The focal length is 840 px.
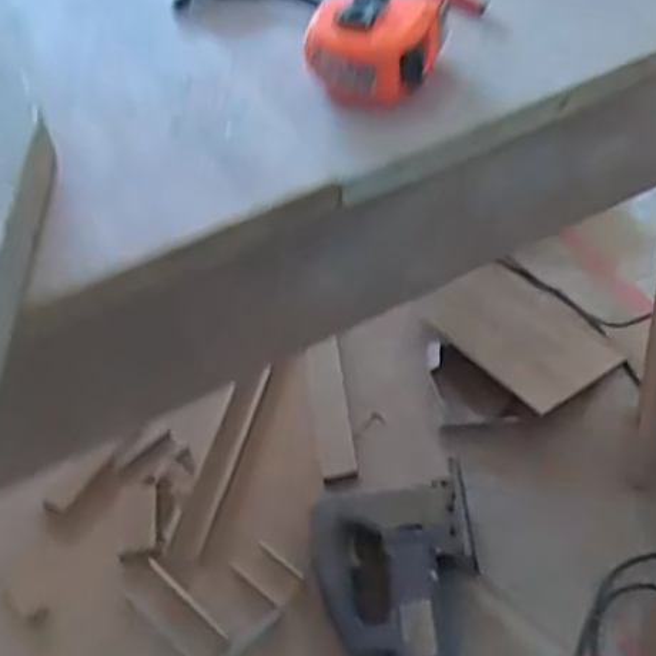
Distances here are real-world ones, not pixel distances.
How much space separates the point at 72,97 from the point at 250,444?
76.6 centimetres

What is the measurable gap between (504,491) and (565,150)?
63.4 cm

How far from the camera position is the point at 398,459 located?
1181 millimetres

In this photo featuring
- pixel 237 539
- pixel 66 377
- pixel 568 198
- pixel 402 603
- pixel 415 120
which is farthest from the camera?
pixel 237 539

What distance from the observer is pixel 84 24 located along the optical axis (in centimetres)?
50.6

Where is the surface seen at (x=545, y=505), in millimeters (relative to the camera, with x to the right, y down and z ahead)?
(273, 221, 1060)

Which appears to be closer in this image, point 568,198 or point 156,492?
point 568,198

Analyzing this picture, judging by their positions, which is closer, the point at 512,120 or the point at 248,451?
the point at 512,120

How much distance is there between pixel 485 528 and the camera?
3.441ft

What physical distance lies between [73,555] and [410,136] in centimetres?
87.9

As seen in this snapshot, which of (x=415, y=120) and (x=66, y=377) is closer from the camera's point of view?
(x=415, y=120)

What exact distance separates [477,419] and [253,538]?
0.337 metres

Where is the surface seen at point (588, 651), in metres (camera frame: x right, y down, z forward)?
(0.300, 0.369, 0.984)

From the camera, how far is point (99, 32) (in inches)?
19.66

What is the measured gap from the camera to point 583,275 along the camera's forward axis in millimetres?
1300

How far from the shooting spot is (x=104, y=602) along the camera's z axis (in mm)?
1094

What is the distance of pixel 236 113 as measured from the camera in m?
0.451

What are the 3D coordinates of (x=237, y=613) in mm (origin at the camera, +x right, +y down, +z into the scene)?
(-105, 336, 1047)

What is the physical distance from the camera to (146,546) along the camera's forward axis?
111.4cm

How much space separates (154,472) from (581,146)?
32.04 inches

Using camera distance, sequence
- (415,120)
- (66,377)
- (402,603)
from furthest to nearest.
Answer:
(402,603), (66,377), (415,120)

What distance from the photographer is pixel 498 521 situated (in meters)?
1.053

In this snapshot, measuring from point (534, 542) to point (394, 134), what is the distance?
754 millimetres
